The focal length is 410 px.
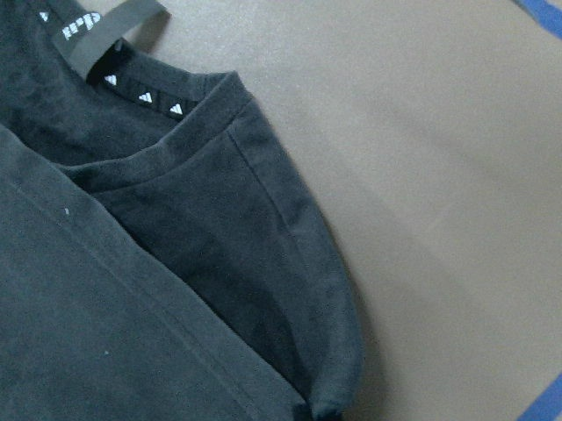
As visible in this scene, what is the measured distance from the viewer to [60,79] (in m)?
0.21

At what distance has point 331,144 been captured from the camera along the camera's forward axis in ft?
0.61

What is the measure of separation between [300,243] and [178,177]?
0.07m

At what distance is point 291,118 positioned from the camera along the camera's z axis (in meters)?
0.19

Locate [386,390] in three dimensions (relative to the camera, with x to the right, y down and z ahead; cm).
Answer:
(4.4, 7.7, 17.2)

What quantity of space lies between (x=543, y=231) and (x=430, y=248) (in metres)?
0.04

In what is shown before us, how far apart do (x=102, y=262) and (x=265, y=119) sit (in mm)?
105

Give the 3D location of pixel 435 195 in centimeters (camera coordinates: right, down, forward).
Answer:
(6.6, -0.6, 17.5)

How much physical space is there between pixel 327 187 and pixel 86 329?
5.29 inches

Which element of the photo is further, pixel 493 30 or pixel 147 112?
pixel 147 112

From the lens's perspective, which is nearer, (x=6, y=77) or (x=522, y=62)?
(x=522, y=62)

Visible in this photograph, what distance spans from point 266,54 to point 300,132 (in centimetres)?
4.2

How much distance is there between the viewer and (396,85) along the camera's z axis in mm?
181

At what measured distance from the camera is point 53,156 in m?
0.21

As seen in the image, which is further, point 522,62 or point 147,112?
point 147,112

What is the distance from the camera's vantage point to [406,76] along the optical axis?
18.1 cm

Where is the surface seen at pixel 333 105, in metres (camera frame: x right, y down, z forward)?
(0.023, -0.047, 0.186)

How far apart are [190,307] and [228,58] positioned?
0.395ft

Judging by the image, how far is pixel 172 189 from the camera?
0.19 metres

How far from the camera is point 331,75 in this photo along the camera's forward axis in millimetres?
187

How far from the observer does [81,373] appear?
0.20m
